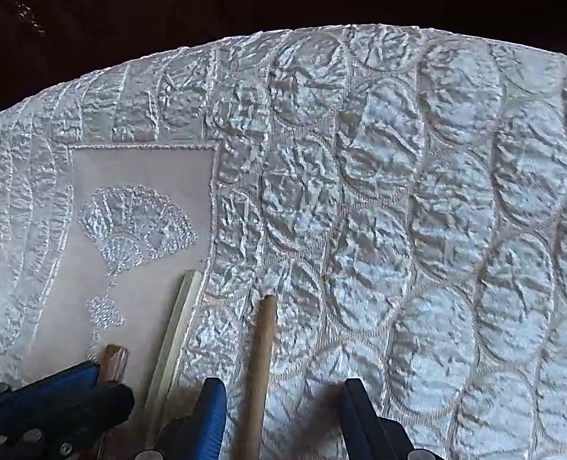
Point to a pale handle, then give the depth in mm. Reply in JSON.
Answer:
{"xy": [176, 334], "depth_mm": 136}

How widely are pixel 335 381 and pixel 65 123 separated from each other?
19.6cm

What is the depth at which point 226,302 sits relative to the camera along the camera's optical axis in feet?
0.452

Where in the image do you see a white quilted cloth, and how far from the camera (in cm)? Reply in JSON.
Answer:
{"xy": [480, 232], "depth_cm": 11.2}

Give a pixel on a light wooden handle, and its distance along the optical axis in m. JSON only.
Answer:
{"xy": [256, 387], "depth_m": 0.117}

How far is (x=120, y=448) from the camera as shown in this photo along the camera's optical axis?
4.67 inches

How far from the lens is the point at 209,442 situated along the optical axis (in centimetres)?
8.2

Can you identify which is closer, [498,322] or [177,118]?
[498,322]

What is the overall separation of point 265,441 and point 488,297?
0.091 metres

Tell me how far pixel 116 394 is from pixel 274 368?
0.201 feet

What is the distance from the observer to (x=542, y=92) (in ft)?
0.331

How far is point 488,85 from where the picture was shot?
0.356 feet

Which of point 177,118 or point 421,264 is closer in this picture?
point 421,264

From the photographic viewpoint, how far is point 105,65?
0.645 metres

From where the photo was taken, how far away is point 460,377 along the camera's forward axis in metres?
0.103

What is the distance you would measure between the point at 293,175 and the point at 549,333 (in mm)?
108

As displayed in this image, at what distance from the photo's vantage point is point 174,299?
0.476 ft

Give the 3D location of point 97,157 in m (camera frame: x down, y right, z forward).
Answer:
(-0.042, -0.096, 0.173)

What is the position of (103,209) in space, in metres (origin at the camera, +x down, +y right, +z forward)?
(-0.013, -0.092, 0.174)
